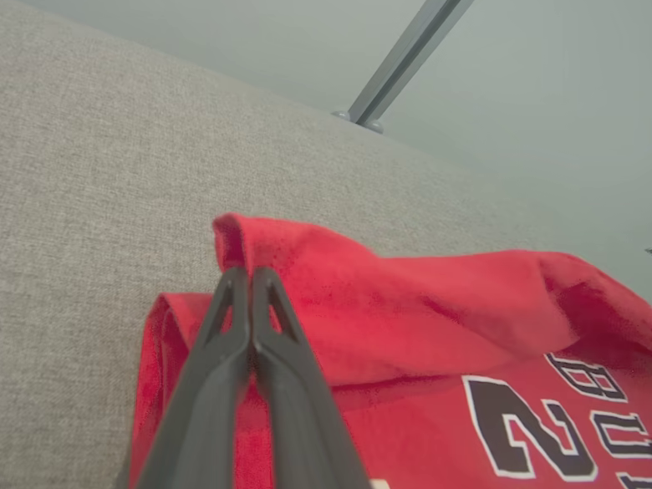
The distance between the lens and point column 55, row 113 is 0.18m.
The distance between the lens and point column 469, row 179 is 0.41m.
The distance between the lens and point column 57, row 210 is 0.15m.
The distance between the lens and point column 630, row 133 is 0.87m.
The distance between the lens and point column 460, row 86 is 0.70m.
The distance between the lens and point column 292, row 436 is 0.06m.
